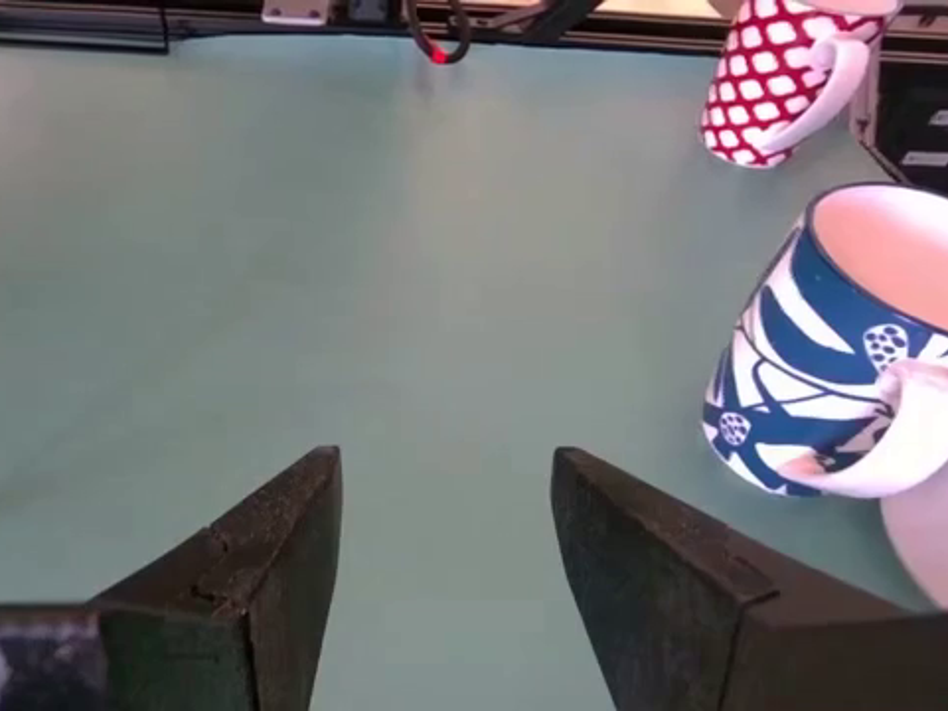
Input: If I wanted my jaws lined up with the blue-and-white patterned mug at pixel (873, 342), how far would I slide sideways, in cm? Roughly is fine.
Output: 14 centimetres right
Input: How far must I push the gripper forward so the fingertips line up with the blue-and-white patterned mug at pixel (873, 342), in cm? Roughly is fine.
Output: about 9 centimetres
